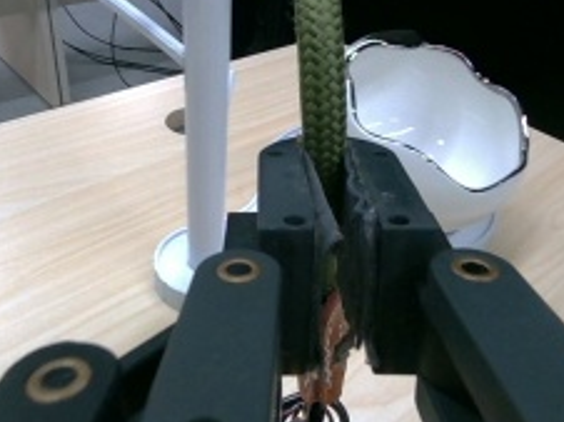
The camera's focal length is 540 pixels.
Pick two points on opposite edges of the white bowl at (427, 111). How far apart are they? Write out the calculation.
Physical span: about 12.3 cm
Edge pixels: (359, 44), (511, 195)
Apparent span = sqrt((511 - 359)^2 + (195 - 44)^2) = 214 px
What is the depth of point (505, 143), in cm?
34.5
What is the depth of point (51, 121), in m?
0.452
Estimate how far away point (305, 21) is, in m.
0.102
